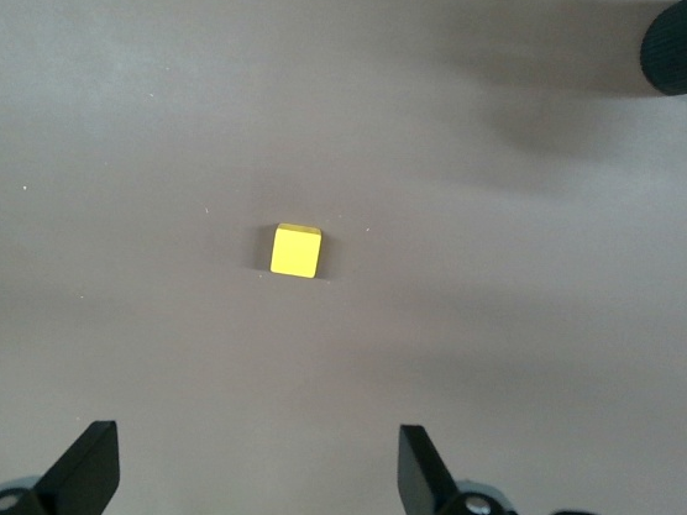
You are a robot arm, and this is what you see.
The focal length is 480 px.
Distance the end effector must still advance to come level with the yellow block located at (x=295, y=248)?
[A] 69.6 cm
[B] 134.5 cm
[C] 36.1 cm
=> C
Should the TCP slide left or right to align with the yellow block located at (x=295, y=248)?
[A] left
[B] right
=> B
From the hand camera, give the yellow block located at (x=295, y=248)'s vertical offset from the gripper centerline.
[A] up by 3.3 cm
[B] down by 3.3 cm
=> A
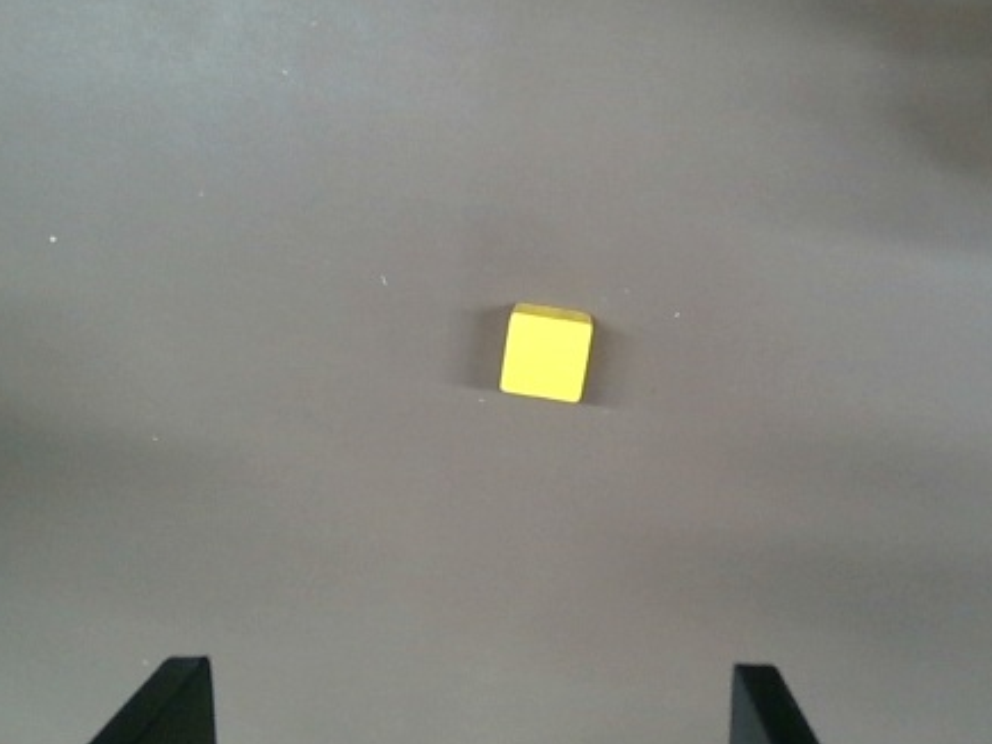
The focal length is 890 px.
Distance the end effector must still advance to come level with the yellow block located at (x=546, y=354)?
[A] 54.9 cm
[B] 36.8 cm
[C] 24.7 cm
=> B
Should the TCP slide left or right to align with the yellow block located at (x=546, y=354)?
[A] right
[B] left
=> A
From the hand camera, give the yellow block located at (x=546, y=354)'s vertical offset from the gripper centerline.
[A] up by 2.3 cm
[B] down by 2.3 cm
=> A
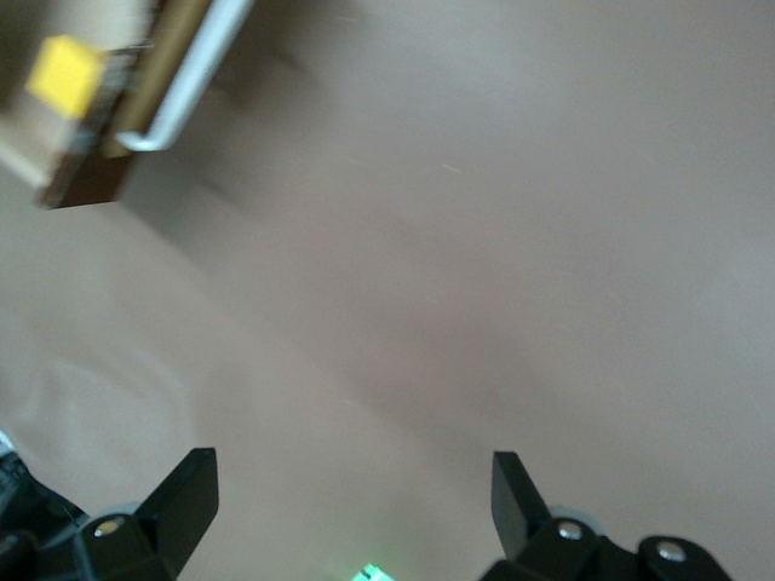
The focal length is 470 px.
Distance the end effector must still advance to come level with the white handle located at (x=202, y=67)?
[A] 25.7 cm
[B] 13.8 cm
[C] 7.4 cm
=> A
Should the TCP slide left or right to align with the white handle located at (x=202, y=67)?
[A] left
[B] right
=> A
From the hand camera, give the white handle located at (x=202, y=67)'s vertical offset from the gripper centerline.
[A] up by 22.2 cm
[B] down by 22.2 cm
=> A
